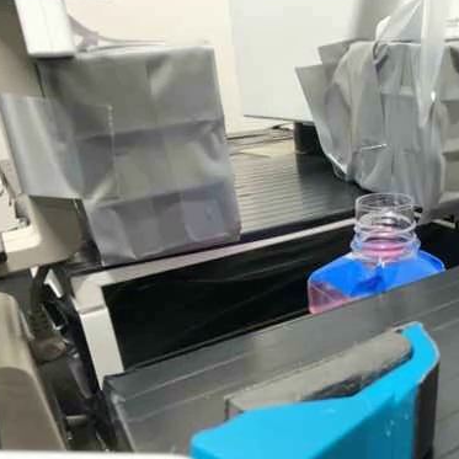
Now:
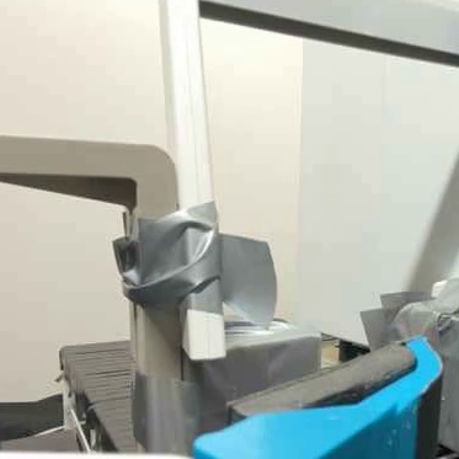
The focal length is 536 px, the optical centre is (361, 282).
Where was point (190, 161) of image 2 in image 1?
out of view
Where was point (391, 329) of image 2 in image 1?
[333, 85]
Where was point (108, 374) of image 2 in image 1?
hidden
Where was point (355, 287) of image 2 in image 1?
[296, 53]
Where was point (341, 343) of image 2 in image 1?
[295, 131]
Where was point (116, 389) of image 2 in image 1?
hidden
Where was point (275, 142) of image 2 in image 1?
out of view
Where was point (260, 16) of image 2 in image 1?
out of view
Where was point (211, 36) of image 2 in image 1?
out of view
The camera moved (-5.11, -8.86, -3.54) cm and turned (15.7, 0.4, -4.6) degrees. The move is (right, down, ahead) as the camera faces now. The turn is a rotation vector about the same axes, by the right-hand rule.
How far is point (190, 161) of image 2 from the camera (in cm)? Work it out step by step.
Match in image 1: out of view, so can't triangulate
Depth ≈ 31.6 cm
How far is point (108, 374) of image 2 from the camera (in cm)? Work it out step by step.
Match in image 1: hidden, so can't triangulate
Depth ≈ 63.7 cm
